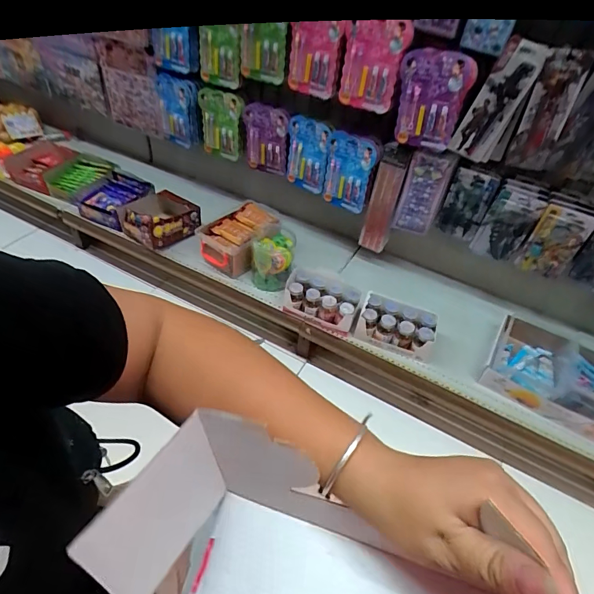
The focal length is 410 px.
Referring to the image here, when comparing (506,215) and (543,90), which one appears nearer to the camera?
(543,90)

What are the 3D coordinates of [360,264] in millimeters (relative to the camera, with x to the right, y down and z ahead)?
(213, -109, 1371)

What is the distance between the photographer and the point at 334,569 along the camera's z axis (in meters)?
0.26

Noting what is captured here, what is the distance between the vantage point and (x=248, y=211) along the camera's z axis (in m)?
1.28

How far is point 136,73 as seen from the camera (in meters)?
1.40

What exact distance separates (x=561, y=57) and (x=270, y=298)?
0.86m

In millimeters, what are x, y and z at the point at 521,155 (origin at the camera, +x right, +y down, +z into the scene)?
(530, -334, 972)

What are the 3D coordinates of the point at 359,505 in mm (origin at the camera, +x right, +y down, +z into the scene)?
(36, 118, 234)

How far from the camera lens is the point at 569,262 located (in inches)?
40.46

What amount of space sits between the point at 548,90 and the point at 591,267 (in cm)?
46.3

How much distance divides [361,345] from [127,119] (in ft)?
3.96

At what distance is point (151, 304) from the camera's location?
30.1cm

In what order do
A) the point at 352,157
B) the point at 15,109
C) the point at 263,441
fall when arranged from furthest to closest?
the point at 15,109 > the point at 352,157 > the point at 263,441

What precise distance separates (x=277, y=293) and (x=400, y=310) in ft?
1.16

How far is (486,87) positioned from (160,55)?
103.9 cm

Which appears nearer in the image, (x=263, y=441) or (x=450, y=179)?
(x=263, y=441)

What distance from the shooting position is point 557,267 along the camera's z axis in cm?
104.8

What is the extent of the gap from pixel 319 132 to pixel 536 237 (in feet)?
2.00

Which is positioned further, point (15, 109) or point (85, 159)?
point (15, 109)

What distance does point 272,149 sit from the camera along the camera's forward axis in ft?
4.15

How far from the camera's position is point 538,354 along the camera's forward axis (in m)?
1.08

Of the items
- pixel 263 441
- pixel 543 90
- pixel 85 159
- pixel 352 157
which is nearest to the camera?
pixel 263 441

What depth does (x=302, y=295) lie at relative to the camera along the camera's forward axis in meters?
1.14
